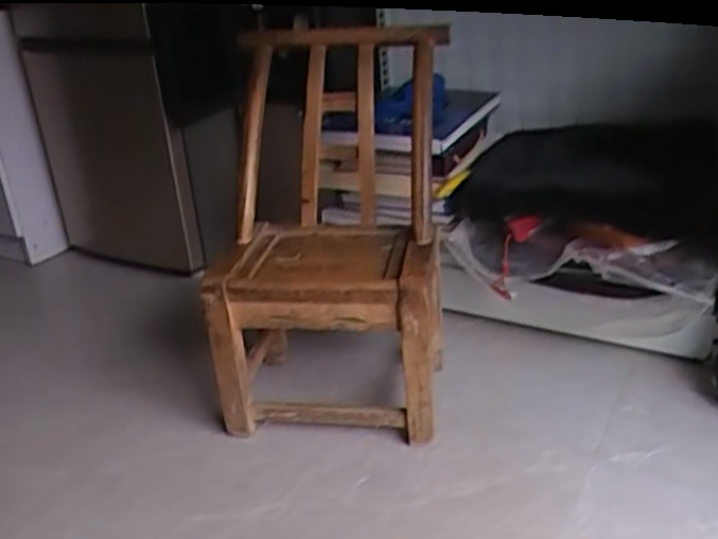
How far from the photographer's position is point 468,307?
1.536 metres

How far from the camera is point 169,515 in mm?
1236

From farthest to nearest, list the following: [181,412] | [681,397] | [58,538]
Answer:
[181,412], [681,397], [58,538]

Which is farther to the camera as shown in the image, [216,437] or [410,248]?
[216,437]

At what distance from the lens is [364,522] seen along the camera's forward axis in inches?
45.87

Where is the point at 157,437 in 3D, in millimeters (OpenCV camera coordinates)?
(-388, 324, 1431)

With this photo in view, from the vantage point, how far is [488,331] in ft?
5.048

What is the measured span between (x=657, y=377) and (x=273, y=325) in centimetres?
72.4

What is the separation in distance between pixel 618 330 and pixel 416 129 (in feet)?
1.859

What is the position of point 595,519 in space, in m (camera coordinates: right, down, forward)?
(0.354, 0.374, 1.113)

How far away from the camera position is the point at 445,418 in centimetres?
134.8

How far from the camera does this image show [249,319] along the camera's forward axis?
124.7cm

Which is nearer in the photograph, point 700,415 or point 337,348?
point 700,415

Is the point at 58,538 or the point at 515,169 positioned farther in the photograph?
the point at 515,169

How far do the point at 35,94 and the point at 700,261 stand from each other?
164.6cm

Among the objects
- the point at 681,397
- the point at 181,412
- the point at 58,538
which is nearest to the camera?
the point at 58,538

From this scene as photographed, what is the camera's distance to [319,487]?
4.037 feet

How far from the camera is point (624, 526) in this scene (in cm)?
109.7

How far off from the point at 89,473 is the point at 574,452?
87.8 centimetres

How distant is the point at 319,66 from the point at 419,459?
2.196ft

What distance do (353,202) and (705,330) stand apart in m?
0.726

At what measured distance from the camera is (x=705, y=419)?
128.6 centimetres

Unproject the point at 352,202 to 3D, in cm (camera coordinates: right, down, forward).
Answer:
(-1.4, -14.3, 157.4)
